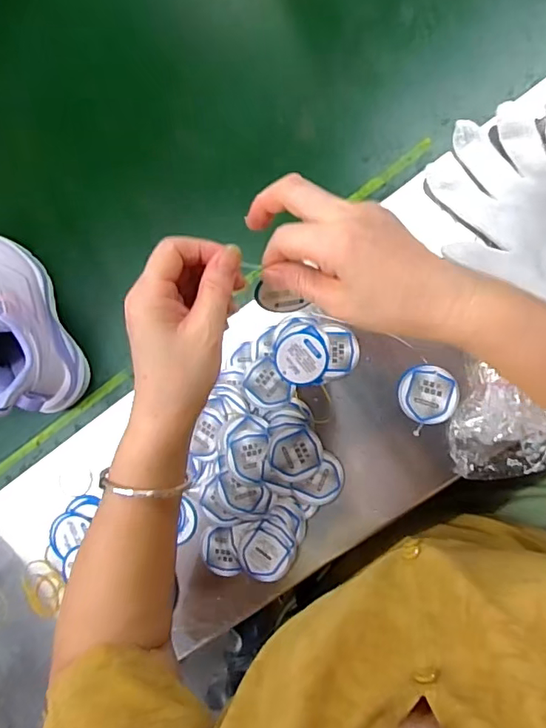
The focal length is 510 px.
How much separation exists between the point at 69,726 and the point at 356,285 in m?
0.307

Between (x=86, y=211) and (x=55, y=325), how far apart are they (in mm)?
125

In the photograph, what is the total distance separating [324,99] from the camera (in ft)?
1.667

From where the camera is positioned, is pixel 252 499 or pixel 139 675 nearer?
pixel 139 675

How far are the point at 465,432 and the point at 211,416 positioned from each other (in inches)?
8.72

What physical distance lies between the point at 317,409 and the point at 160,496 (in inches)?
6.94

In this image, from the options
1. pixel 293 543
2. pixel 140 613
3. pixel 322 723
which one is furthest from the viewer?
pixel 293 543

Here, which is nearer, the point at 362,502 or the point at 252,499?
the point at 252,499

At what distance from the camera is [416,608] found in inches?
13.31

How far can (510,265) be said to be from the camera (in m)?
0.422

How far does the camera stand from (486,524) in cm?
49.8

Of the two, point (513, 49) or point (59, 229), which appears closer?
point (513, 49)

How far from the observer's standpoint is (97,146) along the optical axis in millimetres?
526

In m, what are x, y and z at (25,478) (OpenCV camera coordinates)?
(-0.249, 0.115, 0.512)

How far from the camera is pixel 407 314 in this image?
0.949ft

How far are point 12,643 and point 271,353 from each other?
1.210 feet

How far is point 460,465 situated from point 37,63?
1.924 feet

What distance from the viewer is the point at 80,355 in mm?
524

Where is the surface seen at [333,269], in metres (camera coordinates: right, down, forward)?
(0.034, -0.054, 0.289)

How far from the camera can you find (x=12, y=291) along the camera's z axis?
491mm

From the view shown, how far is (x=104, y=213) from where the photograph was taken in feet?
1.747

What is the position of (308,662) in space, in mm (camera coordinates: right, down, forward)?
(21, 175, 298)

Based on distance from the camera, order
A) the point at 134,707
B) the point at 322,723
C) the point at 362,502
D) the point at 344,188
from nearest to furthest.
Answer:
the point at 322,723 → the point at 134,707 → the point at 344,188 → the point at 362,502
